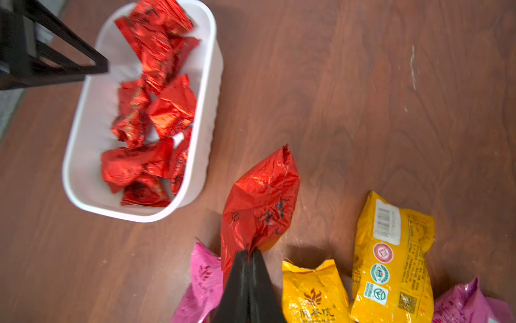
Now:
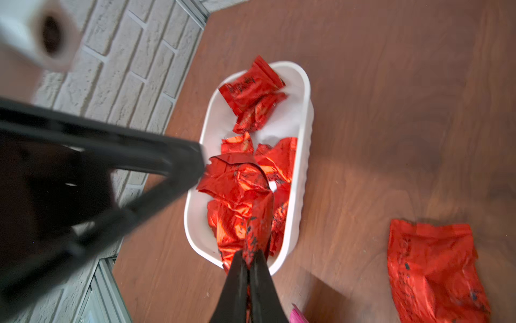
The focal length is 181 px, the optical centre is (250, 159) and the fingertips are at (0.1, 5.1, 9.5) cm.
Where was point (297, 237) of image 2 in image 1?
[203, 181]
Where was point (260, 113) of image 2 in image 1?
[165, 56]
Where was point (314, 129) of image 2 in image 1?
[223, 80]
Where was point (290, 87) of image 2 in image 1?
[199, 31]
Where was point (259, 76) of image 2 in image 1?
[162, 7]
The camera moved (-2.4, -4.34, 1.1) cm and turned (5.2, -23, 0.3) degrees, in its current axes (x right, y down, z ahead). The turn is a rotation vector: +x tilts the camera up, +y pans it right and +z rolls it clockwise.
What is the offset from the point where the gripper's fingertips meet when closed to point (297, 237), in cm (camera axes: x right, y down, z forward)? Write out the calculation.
In image 1: (203, 181)
Lens distortion: small, but non-square pixels can throw off triangulation
Depth by eye: about 23.4 cm
Right of the camera: about 6.0 cm
Down from the camera: about 9.3 cm
Offset = (right, down, depth) - fingertips = (6.0, 9.3, 23.4) - (0.1, 5.1, 9.5) = (5.9, 4.2, 13.9) cm
Would closing now pinch that exact spot? no
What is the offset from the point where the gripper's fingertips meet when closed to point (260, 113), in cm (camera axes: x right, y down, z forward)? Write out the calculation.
In image 1: (165, 56)
Lens distortion: small, but non-square pixels can throw off triangulation
Depth by eye: about 29.5 cm
Right of the camera: about 1.5 cm
Down from the camera: about -7.0 cm
Offset = (right, down, depth) - fingertips = (1.5, -7.0, 29.5) - (0.1, 5.1, 9.5) = (1.4, -12.1, 20.0) cm
Would closing now pinch that exact spot? no
